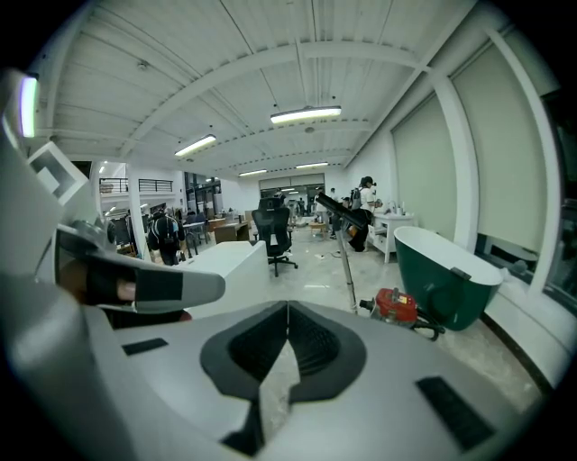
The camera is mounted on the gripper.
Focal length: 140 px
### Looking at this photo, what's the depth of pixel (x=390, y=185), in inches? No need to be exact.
95 in

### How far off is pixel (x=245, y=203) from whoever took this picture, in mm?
4753 mm

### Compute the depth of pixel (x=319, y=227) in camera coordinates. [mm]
3927 mm

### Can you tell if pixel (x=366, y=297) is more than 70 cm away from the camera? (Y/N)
Y

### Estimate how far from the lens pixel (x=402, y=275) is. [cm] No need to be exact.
122 cm

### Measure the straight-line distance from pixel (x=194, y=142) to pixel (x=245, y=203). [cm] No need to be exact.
270 cm

